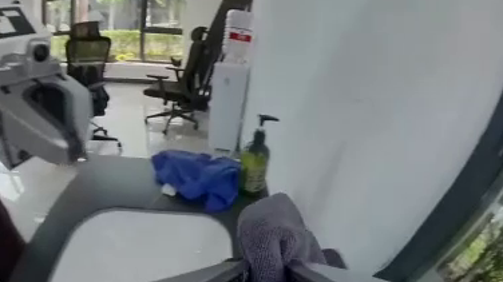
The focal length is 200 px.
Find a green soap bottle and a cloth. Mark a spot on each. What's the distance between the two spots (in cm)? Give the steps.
Green soap bottle: pixel (254, 158), depth ~ 41.1 cm
Cloth: pixel (201, 177), depth ~ 41.1 cm
Gap across the image ~ 12.0 cm
Depth gap = 41.1 - 41.1 = 0.0 cm
Total distance = sqrt(gap across the image**2 + depth gap**2) = sqrt(12.0**2 + 0.0**2) = 12.0 cm
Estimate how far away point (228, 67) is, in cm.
162.5
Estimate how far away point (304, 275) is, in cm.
8.5
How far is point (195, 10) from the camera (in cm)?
284.9
